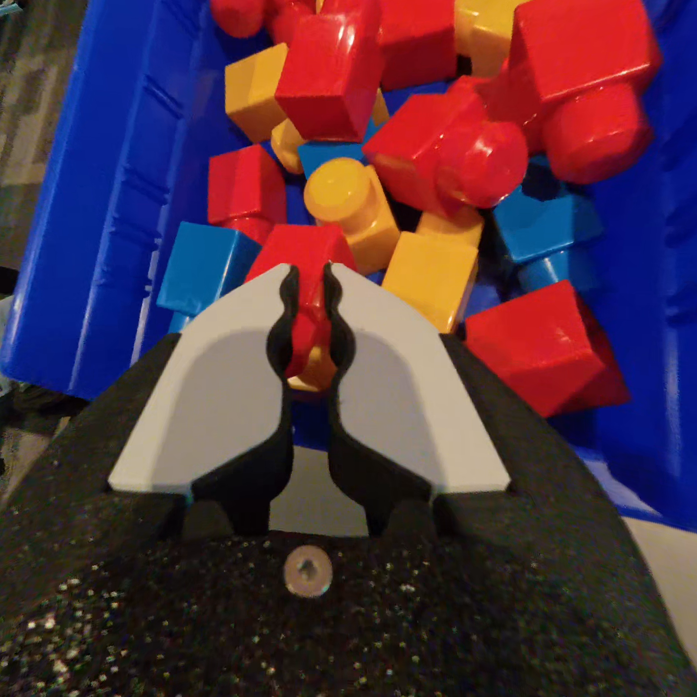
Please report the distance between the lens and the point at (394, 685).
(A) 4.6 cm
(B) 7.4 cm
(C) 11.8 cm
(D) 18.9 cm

A

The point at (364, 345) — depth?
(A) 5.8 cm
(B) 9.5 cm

B

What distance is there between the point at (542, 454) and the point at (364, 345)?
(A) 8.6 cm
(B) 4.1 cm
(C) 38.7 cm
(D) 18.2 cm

B

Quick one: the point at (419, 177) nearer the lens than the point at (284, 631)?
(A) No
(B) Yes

A

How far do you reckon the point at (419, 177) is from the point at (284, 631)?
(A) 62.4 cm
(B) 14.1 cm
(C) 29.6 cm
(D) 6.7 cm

B

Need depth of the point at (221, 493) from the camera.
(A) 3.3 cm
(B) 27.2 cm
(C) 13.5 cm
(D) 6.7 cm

D

